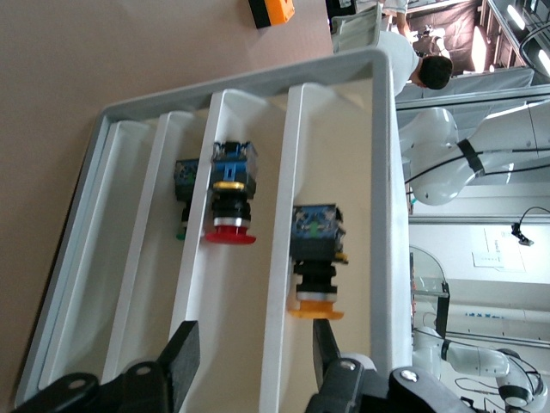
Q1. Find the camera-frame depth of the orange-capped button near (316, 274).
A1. The orange-capped button near (316, 274) sits about 22.6 centimetres away.

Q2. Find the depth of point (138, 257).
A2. Point (138, 257) sits about 27.0 centimetres away.

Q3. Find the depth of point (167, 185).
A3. Point (167, 185) sits about 30.3 centimetres away.

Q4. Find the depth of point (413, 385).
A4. Point (413, 385) sits about 10.0 centimetres away.

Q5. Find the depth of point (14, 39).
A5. Point (14, 39) sits about 27.0 centimetres away.

